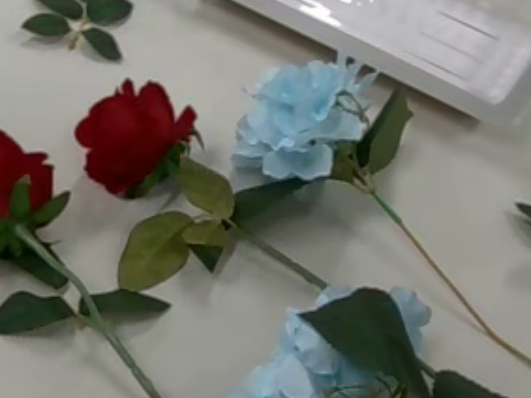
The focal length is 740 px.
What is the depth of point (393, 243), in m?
0.57
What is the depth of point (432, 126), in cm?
67.8
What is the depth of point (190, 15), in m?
0.72
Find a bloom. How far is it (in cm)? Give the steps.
Pixel: (291, 121)
Edges: (252, 110), (362, 130)
Size in the image = √((362 − 252)² + (130 − 110)²) = 112 px
Actual size ≈ 7.9 cm
Distance from the camera = focal length × actual size ÷ size in the image = 740 × 7.9 ÷ 112 = 52.2 cm
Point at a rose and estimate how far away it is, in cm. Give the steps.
Pixel: (122, 141)
Edges: (96, 179), (165, 93)
Size in the image = √((165 − 96)² + (179 − 93)²) = 110 px
Actual size ≈ 8.0 cm
Distance from the camera = focal length × actual size ÷ size in the image = 740 × 8.0 ÷ 110 = 53.8 cm
